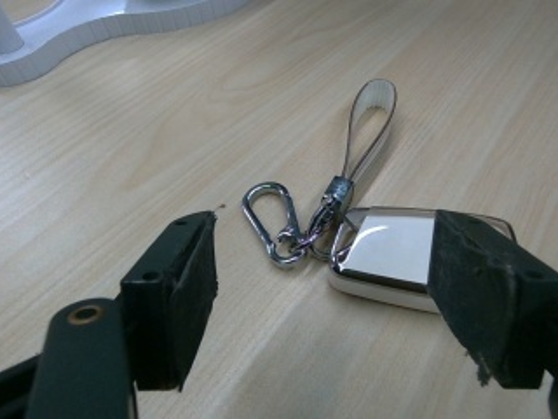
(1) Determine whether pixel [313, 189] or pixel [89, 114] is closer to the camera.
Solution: pixel [313, 189]
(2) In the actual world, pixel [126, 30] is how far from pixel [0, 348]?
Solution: 23.3 centimeters
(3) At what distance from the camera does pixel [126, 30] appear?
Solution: 28.4 centimeters
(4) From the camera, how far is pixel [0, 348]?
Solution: 14.1 centimeters
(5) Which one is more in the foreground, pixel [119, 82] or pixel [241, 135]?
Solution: pixel [241, 135]
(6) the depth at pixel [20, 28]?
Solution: 27.7 centimeters
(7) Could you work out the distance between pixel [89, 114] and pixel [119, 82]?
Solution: 3.3 centimeters
